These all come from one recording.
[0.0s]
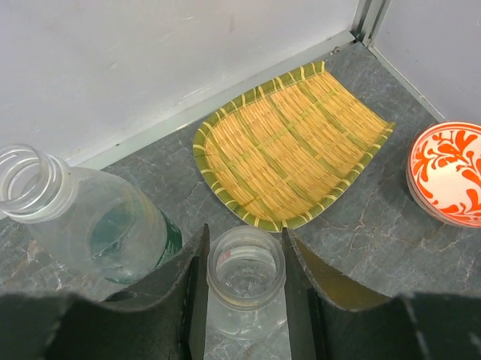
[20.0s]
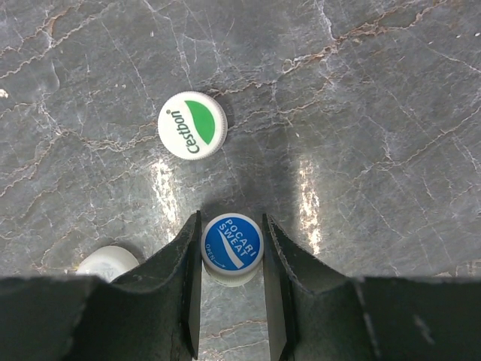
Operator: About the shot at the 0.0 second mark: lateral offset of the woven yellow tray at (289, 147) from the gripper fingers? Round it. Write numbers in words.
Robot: Right: five centimetres
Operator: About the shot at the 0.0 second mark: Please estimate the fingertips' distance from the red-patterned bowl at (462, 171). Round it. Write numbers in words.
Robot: Thirty-one centimetres
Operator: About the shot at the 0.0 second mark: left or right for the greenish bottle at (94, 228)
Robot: Left
